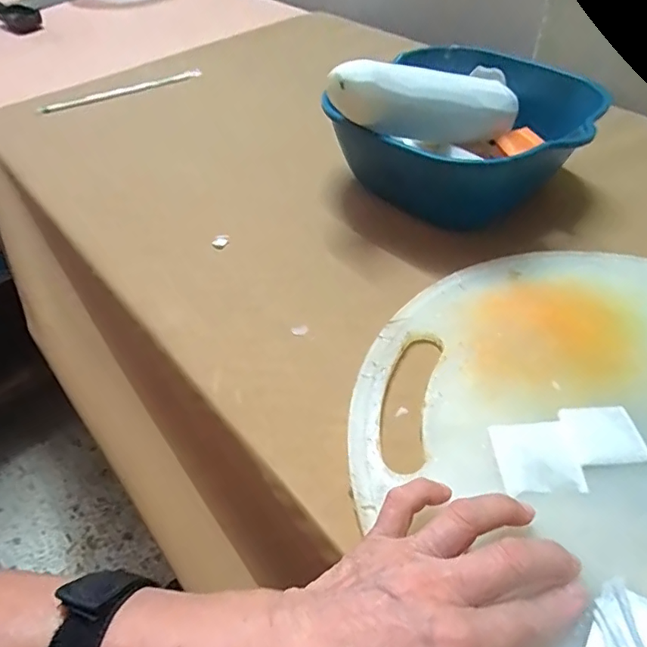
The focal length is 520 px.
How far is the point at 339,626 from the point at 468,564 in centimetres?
6.0

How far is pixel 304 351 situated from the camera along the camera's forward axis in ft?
1.22

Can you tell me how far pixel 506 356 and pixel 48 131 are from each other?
653 millimetres

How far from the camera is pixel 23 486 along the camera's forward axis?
1.10 m

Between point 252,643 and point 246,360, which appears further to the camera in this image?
point 246,360

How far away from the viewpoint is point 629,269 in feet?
1.31

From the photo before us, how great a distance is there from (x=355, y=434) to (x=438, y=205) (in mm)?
239

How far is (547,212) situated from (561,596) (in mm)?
337

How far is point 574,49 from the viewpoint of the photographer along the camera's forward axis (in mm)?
644

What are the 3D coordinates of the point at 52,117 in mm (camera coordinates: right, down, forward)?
(-352, -268, 675)

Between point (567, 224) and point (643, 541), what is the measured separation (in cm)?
29.0

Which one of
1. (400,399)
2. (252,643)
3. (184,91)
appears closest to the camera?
(252,643)

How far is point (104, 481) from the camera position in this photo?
111.7 cm

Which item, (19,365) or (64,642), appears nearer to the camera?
(64,642)

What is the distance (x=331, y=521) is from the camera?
28.3 centimetres

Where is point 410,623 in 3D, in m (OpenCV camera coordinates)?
(0.034, 0.116, 0.201)

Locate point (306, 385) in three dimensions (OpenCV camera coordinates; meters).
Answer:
(-0.012, 0.042, 0.351)

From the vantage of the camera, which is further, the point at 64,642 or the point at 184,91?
the point at 184,91

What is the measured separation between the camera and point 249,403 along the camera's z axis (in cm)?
34.0

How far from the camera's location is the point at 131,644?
0.20 metres

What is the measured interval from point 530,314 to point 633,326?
6.9 cm

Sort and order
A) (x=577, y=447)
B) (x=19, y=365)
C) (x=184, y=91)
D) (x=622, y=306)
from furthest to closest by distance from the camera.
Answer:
1. (x=19, y=365)
2. (x=184, y=91)
3. (x=622, y=306)
4. (x=577, y=447)

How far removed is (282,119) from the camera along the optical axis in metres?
0.96
